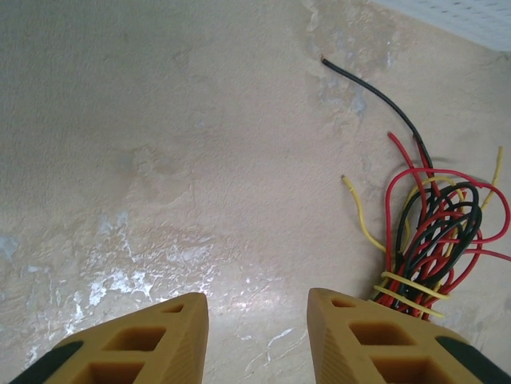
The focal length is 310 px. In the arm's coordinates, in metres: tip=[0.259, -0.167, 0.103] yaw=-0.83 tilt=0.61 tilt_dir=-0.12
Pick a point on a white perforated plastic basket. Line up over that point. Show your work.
White perforated plastic basket: at (481, 22)
Going straight down, the gripper lands at: (180, 241)
Error right in the picture ~ 0.243 m
Error up in the picture ~ 0.159 m
Picture right, in the arm's axes = (cos(yaw), sin(yaw)) = (cos(-0.83), sin(-0.83)) = (0.675, -0.738)
Picture up, in the arm's axes = (-sin(yaw), cos(yaw)) = (0.738, 0.675)
Move = error right * picture right + error up * picture up = 0.243 * (0.675, -0.738) + 0.159 * (0.738, 0.675) = (0.281, -0.072) m
Target = tip + move = (0.259, -0.167) + (0.281, -0.072) = (0.540, -0.239) m
Length of the move = sqrt(0.281**2 + (-0.072)**2) = 0.290 m
Lined up already (within 0.02 m)? 0.290 >= 0.02, so no
